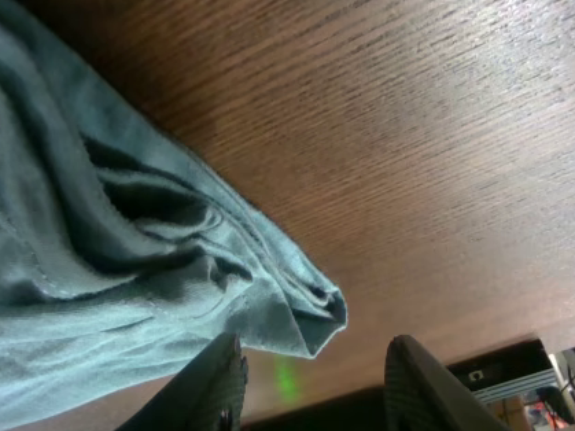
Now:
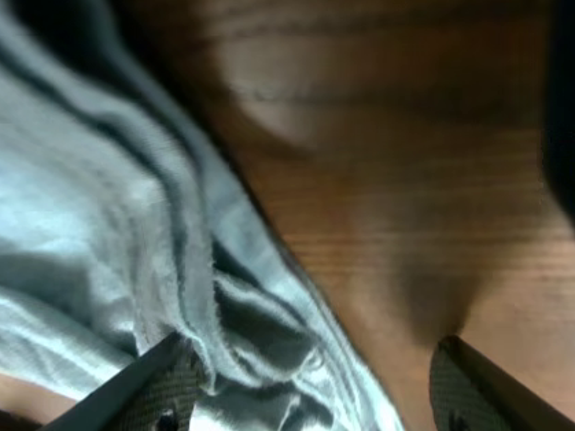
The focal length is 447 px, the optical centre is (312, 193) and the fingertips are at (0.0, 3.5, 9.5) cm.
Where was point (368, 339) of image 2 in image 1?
[252, 184]
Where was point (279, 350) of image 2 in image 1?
[180, 215]
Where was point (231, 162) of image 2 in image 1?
[58, 32]
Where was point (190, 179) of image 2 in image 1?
[24, 60]
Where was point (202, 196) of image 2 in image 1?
[45, 76]
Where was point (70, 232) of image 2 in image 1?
out of view
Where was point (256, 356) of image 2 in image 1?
[162, 225]
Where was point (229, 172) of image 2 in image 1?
[62, 42]
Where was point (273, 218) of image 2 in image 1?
[125, 90]
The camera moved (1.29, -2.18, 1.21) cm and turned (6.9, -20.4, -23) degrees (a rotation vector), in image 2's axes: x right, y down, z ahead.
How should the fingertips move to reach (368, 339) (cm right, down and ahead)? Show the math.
In image 1: (252, 184)
Lens distortion: small
With the camera's turn undone = (252, 184) rotated by (-6.9, 20.4, 23) degrees = (407, 246)
Parallax in y = 246 - 339 = -93 px
Pixels from centre = 246 - 193 = 53 px
Depth = (focal length * move down - pixels from centre * move ahead) / parallax = (447 * (-2.18) - 53 * 1.21) / (-93) = (-974.46 - 64.13) / (-93) = -1038.59 / (-93) = 11.2 cm
Right of the camera = (x - centre x) * depth / focal length = (368 - 312) * 11.2 / 447 = 1.4 cm
Down from the camera = (y - centre y) * depth / focal length = (339 - 193) * 11.2 / 447 = 3.7 cm
Offset = (right, down, depth) - fingertips = (1.4, 3.7, 11.2) - (0.0, 3.5, 9.5) = (1.4, 0.2, 1.7) cm
Is that point where the fingertips would close? maybe
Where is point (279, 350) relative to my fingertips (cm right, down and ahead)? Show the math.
In image 1: (180, 215)
Lens distortion: small
With the camera's turn undone = (180, 215) rotated by (-6.9, 20.4, 23) degrees = (330, 246)
Parallax in y = 246 - 350 = -104 px
Pixels from centre = 246 - 193 = 53 px
Depth = (focal length * move down - pixels from centre * move ahead) / parallax = (447 * (-2.18) - 53 * 1.21) / (-104) = (-974.46 - 64.13) / (-104) = -1038.59 / (-104) = 10.0 cm
Right of the camera = (x - centre x) * depth / focal length = (279 - 312) * 10.0 / 447 = -0.7 cm
Down from the camera = (y - centre y) * depth / focal length = (350 - 193) * 10.0 / 447 = 3.5 cm
Offset = (right, down, depth) - fingertips = (-0.7, 3.5, 10.0) - (0.0, 3.5, 9.5) = (-0.7, 0.0, 0.5) cm
Is that point where the fingertips would close? yes
